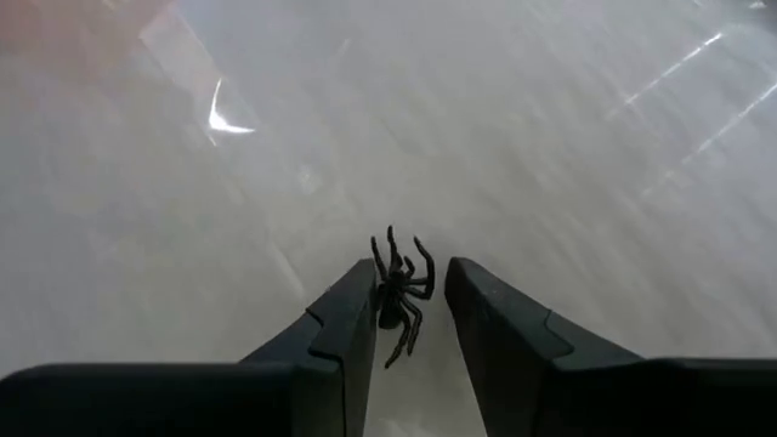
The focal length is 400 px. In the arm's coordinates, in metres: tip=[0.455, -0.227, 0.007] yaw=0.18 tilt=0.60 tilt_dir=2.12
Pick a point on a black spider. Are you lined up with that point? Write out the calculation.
Black spider: at (401, 287)
Going straight down, the gripper lands at: (423, 285)
Gap right in the picture ~ -0.006 m
Gap up in the picture ~ -0.001 m
Picture right, in the arm's axes = (cos(yaw), sin(yaw)) = (cos(0.18), sin(0.18)) = (0.984, 0.179)
Picture up, in the arm's axes = (-sin(yaw), cos(yaw)) = (-0.179, 0.984)
Move = gap right * picture right + gap up * picture up = -0.006 * (0.984, 0.179) + (-0.001) * (-0.179, 0.984) = (-0.006, -0.002) m
New position = tip + move = (0.455, -0.227) + (-0.006, -0.002) = (0.449, -0.229) m
Distance to move = sqrt((-0.006)**2 + (-0.002)**2) = 0.006 m
Lined up (within 0.02 m)? 0.006 < 0.02, so yes
